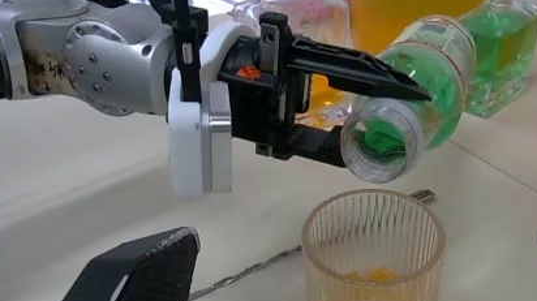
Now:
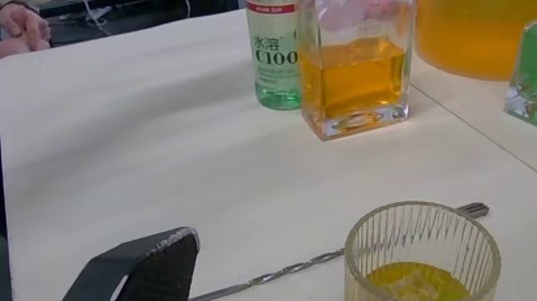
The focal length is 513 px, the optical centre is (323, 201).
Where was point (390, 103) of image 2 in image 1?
[333, 104]
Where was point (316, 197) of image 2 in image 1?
[270, 199]
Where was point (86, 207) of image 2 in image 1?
[40, 230]
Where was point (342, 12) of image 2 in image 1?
hidden
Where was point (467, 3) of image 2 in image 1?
[397, 3]
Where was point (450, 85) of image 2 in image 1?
hidden
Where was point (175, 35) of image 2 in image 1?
hidden
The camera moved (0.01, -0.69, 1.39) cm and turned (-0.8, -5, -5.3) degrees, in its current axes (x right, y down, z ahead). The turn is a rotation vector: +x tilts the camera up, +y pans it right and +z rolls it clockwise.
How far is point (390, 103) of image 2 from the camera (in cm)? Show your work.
Match in image 1: (333, 104)
Lens distortion: small
Corrected for the turn = (333, 104) rotated by (0.8, 5, 5.3) degrees = (387, 99)
Shift in y = 99 - 103 = -4 px, too small to triangulate
Depth by eye ≈ 46.4 cm
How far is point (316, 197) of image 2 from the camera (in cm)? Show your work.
Match in image 1: (270, 199)
Lens distortion: small
Corrected for the turn = (270, 199) rotated by (0.8, 5, 5.3) degrees = (316, 189)
Shift in y = 189 - 197 = -8 px, too small to triangulate
Depth by eye ≈ 39.9 cm
